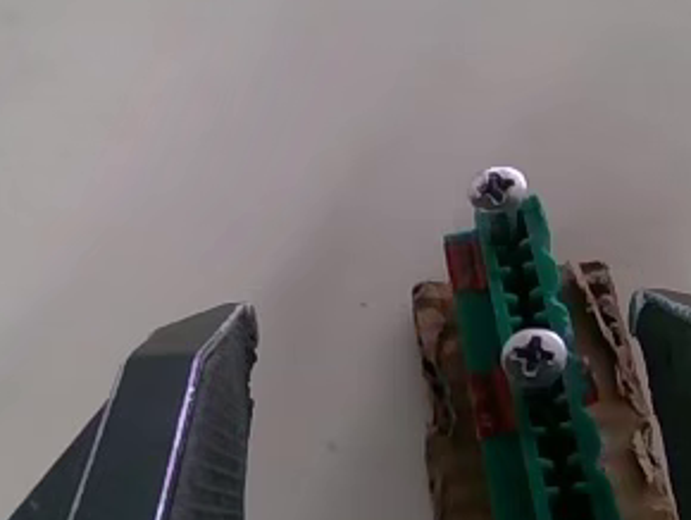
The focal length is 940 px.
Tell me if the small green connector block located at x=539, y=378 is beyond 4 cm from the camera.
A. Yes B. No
A
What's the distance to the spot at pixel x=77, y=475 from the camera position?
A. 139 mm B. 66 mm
B
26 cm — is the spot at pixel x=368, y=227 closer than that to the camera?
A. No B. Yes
B
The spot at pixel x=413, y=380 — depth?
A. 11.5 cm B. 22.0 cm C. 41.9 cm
A
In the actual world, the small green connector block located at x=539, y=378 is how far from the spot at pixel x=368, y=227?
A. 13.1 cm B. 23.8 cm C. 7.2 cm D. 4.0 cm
D
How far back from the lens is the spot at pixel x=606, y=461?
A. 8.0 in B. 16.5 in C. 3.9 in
C
